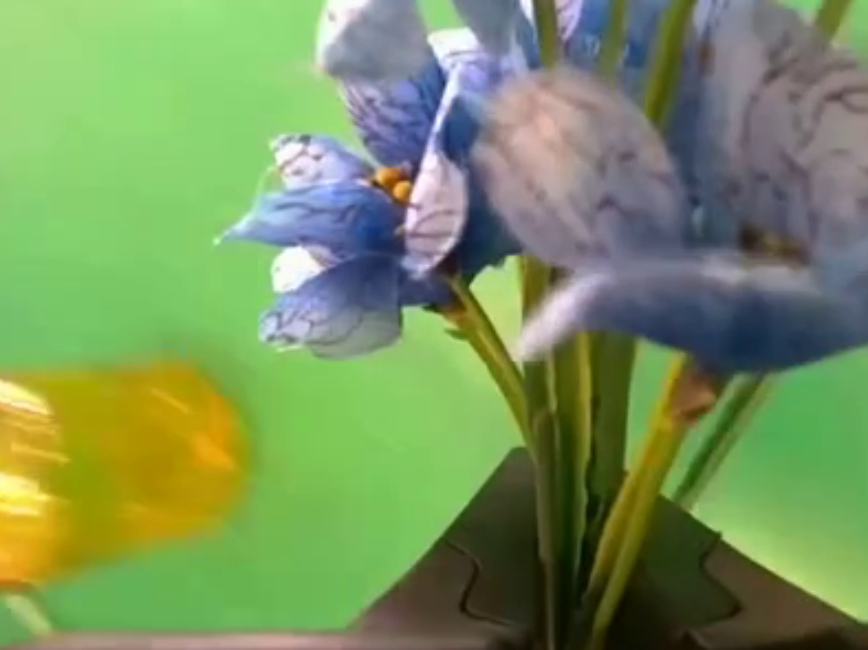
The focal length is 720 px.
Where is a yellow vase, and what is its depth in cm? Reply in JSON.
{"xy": [60, 468], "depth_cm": 18.7}
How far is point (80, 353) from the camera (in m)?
0.287
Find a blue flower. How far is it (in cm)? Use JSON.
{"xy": [375, 225], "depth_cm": 9.2}
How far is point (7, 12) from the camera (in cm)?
30.2
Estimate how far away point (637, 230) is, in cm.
7.1
